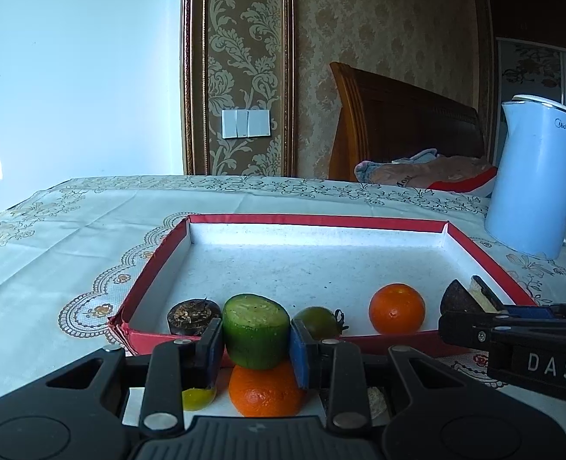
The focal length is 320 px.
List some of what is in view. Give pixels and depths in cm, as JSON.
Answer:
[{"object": "cucumber chunk", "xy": [254, 332], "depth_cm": 13.3}, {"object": "red tray", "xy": [155, 264], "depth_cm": 26.1}, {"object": "tabletop", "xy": [22, 242], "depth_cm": 34.6}, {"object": "orange", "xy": [264, 391], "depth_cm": 14.7}]

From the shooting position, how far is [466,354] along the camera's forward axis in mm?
205

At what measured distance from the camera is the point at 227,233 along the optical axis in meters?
0.353

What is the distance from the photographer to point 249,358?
5.31 inches

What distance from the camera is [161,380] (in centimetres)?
7.2

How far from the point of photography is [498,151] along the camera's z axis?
9.549 feet

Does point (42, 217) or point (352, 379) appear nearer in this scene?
point (352, 379)

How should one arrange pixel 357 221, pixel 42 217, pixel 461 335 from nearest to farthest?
1. pixel 461 335
2. pixel 357 221
3. pixel 42 217

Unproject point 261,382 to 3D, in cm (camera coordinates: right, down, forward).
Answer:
(-1.0, 7.7, 15.0)

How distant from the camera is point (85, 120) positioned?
73.6 cm

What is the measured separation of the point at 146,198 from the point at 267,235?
11.00 inches

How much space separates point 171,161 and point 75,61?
1.407ft

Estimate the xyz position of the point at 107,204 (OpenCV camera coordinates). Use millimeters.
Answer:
(-295, -46, 489)

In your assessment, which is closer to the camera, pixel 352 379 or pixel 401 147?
pixel 352 379

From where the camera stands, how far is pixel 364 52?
1.299 meters

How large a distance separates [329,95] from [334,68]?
11.7 centimetres

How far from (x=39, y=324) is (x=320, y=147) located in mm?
1212

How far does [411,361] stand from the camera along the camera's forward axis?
0.086 metres
